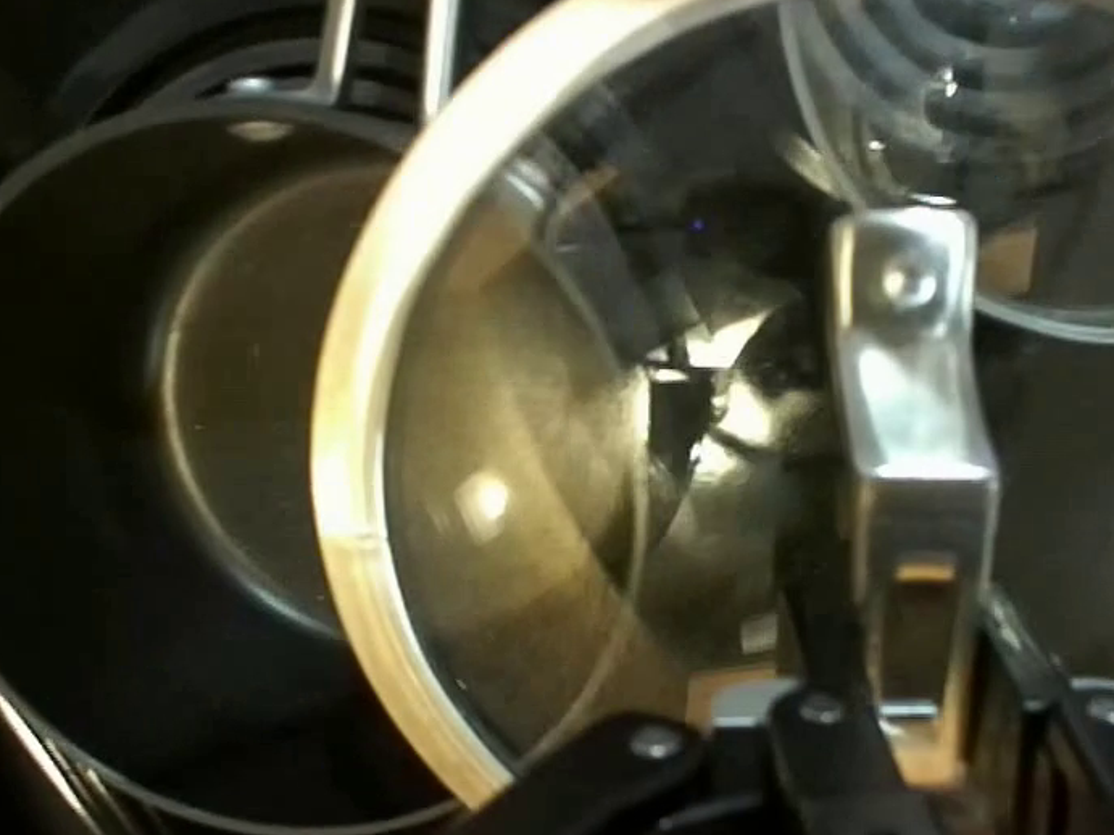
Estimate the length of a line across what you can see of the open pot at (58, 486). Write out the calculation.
Real size ≈ 16.6 cm
Edges: (144, 110), (184, 814)
Size in pixels = √((184 - 144)² + (814 - 110)²) = 705 px
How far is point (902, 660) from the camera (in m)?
0.158
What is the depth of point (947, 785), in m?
0.163
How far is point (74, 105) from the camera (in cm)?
36.7
